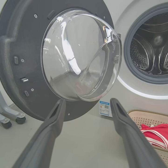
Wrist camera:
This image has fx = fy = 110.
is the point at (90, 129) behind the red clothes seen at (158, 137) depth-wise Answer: yes
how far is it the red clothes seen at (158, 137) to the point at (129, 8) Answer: 580 mm
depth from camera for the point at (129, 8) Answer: 478 mm
